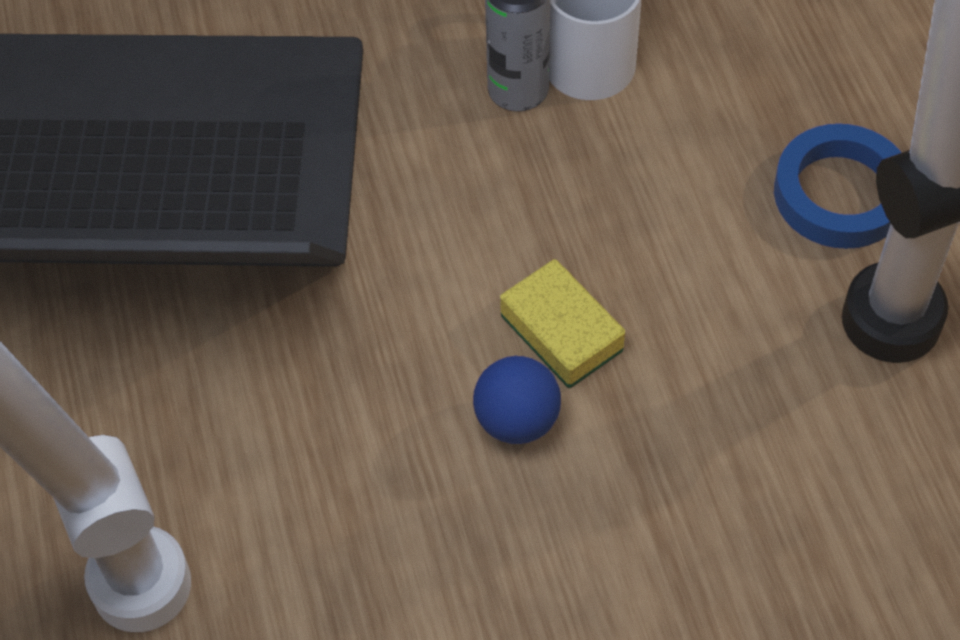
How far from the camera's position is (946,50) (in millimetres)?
1097

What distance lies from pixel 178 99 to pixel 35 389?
21.47 inches

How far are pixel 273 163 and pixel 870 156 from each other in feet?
1.64

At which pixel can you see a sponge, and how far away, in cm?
(562, 323), 134.3 cm

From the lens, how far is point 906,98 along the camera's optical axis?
1491 millimetres

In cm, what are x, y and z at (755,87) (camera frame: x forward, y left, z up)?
(150.1, -23.9, 20.1)

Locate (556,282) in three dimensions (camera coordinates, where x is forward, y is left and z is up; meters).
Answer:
(1.363, -0.060, 0.030)

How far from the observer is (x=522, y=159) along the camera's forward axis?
4.809 ft

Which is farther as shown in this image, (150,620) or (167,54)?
(167,54)

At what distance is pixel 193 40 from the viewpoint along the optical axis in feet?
5.01

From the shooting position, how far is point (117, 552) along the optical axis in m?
1.15

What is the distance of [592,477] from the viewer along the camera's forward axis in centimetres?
130.8

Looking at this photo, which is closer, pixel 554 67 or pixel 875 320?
pixel 875 320

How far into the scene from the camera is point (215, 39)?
1.53 meters

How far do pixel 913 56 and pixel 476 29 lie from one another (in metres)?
0.38

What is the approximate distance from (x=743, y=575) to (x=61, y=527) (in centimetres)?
50.7

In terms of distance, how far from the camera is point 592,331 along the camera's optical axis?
4.391ft

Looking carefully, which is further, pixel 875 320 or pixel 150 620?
pixel 875 320
